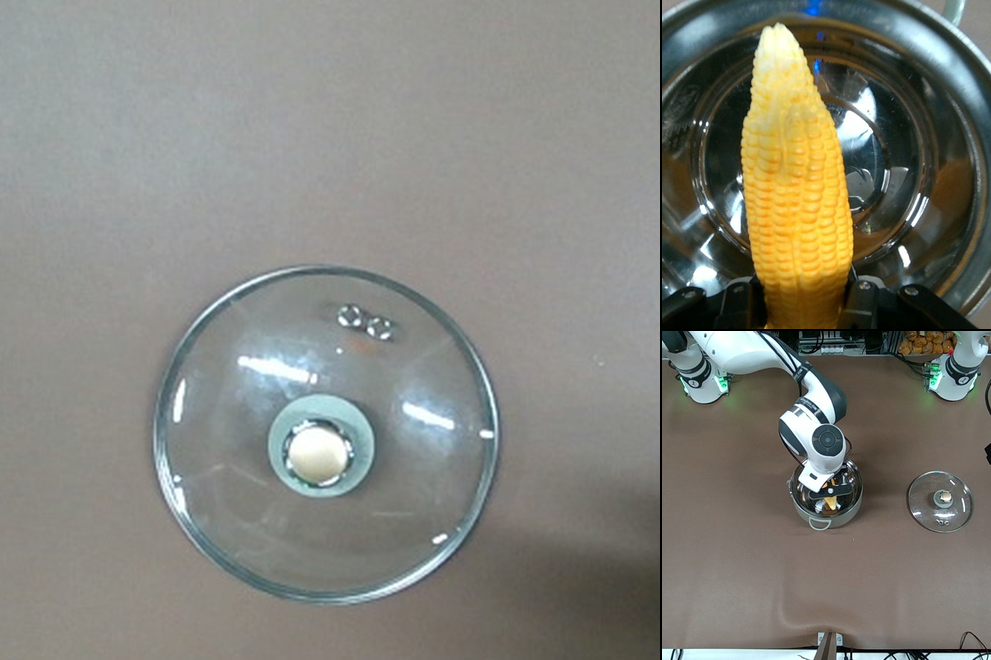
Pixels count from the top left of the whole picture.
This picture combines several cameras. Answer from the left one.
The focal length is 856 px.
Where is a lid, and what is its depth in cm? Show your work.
Pixel: (329, 433)
Edge pixels: (154, 433), (498, 433)
Span in pixels = 498 - 154 = 344 px
True span ≈ 24.1 cm
Distance from the camera = focal length * true span / span in pixels = 856 * 24.1 / 344 = 60.0 cm
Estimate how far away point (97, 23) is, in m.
0.57
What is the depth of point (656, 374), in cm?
58.6
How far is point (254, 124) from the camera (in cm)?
57.4
